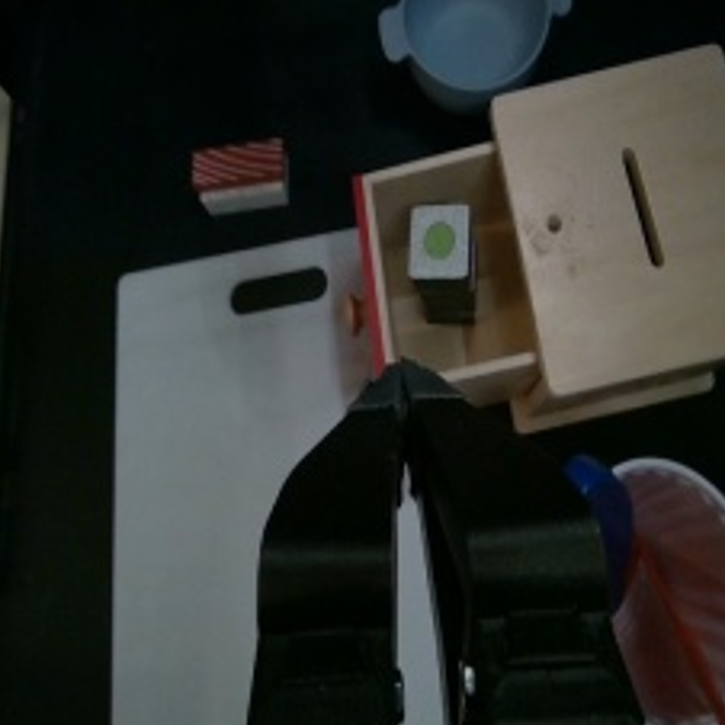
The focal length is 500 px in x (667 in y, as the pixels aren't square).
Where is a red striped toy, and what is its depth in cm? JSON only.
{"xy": [242, 165], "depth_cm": 43.6}
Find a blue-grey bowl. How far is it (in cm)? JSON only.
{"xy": [479, 8], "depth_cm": 48.2}
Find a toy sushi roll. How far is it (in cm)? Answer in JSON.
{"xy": [441, 248], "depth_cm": 32.8}
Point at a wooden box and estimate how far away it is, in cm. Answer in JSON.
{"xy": [623, 190], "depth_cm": 31.6}
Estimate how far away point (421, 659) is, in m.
0.356
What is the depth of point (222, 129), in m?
0.476
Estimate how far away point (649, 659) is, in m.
0.282
